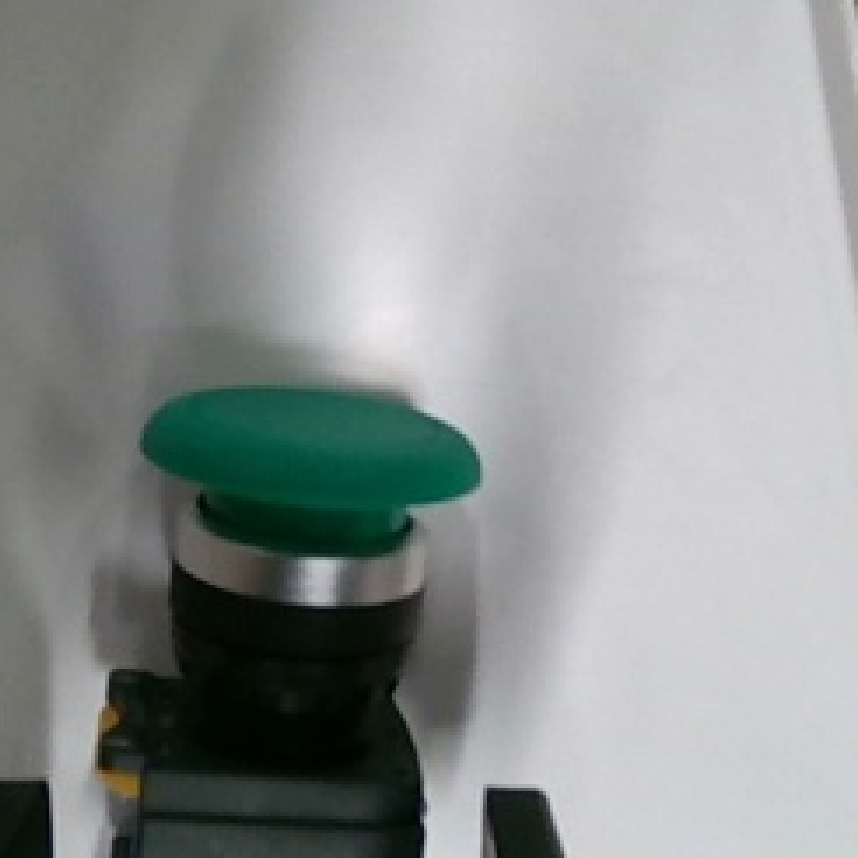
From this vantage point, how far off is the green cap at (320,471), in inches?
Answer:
6.1 in.
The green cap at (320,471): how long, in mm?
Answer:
39 mm.
